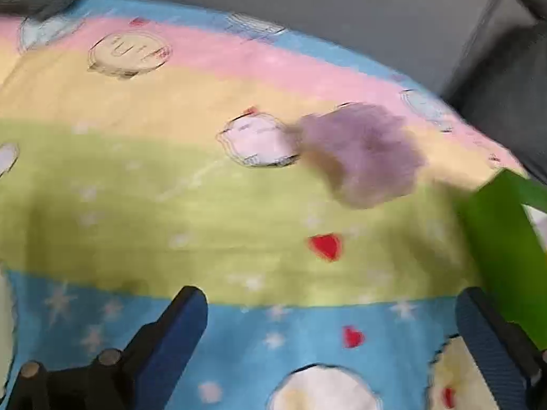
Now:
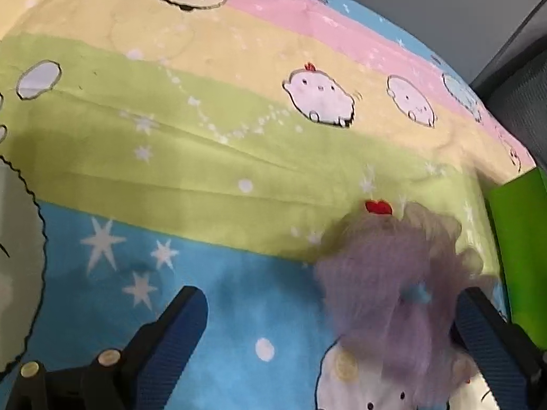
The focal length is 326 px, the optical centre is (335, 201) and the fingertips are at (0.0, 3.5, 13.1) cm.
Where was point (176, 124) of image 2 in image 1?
[118, 189]
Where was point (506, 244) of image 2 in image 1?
[486, 254]
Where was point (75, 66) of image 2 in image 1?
[31, 146]
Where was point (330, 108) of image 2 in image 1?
[272, 149]
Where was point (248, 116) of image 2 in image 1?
[185, 171]
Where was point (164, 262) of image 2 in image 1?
[112, 316]
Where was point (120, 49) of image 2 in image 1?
[68, 125]
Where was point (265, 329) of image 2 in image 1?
[209, 373]
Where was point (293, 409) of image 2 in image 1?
out of view
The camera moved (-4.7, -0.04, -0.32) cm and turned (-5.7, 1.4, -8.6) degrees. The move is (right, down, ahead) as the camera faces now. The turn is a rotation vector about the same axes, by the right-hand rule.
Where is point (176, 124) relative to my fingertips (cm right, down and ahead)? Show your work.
Same point in image 1: (118, 189)
Lens distortion: too large to triangulate
Depth ≈ 17.7 cm
Right of the camera ≈ -9.7 cm
Down from the camera ≈ -4.7 cm
Offset = (right, down, depth) − fingertips = (-9.7, -4.7, 17.7) − (0.0, 3.5, 13.1) = (-9.7, -8.2, 4.6) cm
Is that point where the fingertips would close? no
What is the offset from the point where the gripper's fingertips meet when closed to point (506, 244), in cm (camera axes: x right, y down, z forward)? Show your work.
Same point in image 1: (486, 254)
Lens distortion: too large to triangulate
Depth ≈ 31.1 cm
Right of the camera ≈ 18.2 cm
Down from the camera ≈ 4.6 cm
Offset = (right, down, depth) − fingertips = (18.2, 4.6, 31.1) − (0.0, 3.5, 13.1) = (18.2, 1.1, 18.0) cm
Is that point where the fingertips would close? no
